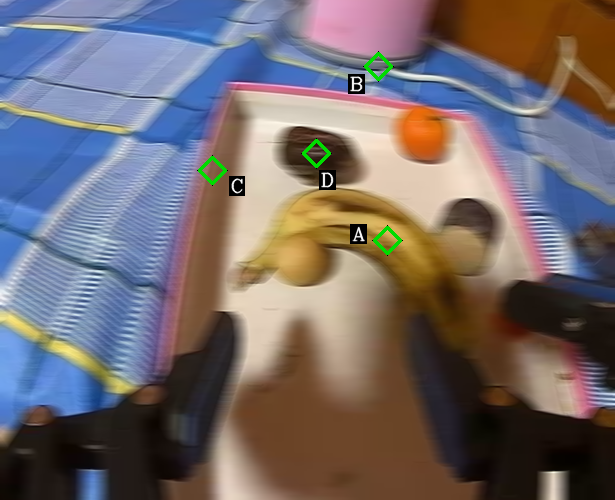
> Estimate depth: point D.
approx. 210 millimetres
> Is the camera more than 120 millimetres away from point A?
yes
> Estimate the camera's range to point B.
approx. 338 millimetres
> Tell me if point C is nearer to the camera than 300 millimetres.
yes
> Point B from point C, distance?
approx. 223 millimetres
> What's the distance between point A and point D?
approx. 64 millimetres
